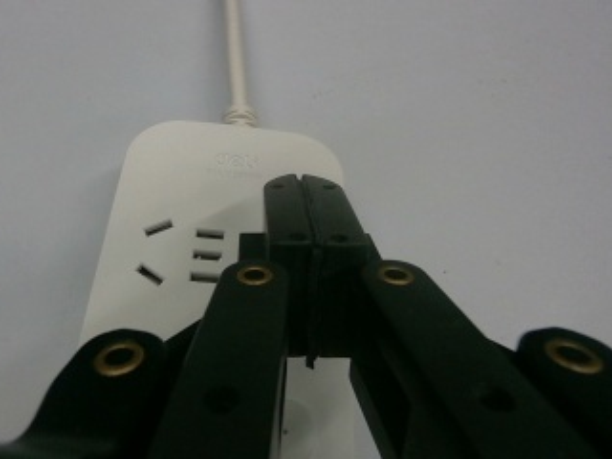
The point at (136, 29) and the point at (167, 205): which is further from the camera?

The point at (136, 29)

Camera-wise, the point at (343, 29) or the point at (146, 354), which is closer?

The point at (146, 354)

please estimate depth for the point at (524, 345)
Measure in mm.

65 millimeters

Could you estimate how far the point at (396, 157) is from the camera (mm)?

184 millimeters

